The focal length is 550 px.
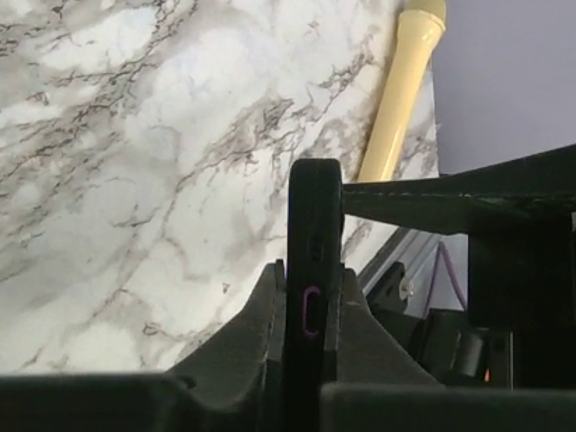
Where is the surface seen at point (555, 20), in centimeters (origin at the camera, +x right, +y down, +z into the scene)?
(30.7, -22.4, 59.9)

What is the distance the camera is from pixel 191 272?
0.371 metres

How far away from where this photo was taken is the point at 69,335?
0.991ft

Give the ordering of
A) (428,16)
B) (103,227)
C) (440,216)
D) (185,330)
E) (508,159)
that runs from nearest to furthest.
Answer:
(440,216) < (103,227) < (185,330) < (428,16) < (508,159)

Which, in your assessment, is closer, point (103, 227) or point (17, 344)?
point (17, 344)

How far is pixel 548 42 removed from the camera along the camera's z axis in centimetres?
61.5

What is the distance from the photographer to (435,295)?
0.772 m

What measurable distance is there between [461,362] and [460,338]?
0.022 m

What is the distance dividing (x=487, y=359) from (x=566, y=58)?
369 mm

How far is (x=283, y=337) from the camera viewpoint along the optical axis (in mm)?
99

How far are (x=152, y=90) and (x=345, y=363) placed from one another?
0.273 meters

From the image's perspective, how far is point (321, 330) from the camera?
0.336 ft

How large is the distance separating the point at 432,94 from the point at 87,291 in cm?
50.9

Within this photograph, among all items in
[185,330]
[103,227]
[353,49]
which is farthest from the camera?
[353,49]

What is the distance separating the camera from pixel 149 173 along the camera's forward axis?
1.085 feet

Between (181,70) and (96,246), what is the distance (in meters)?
0.116

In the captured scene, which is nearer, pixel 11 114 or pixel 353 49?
pixel 11 114

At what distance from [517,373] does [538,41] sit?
0.546m

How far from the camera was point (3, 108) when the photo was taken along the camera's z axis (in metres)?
0.258

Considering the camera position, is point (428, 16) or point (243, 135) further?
point (428, 16)

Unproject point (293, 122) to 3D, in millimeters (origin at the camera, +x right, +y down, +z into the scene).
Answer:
(5, -75, 442)

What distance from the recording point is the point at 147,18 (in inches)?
12.38

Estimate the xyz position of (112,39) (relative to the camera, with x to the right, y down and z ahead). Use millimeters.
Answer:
(-92, -93, 298)
